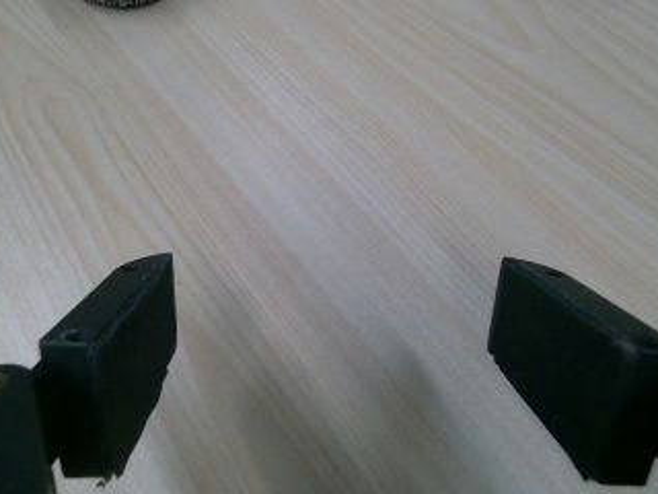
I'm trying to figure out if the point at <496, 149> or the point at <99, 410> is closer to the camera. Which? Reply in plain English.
The closer one is the point at <99, 410>.
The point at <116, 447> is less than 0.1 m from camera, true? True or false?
true
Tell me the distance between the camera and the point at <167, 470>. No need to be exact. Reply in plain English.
Somewhere near 0.11 m.
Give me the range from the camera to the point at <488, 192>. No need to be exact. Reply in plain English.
Around 0.16 m.
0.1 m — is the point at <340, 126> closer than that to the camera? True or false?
false
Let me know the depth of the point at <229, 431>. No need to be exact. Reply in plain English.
The camera is 0.12 m from the point at <229, 431>.
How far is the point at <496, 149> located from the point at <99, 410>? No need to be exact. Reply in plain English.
About 0.15 m apart.
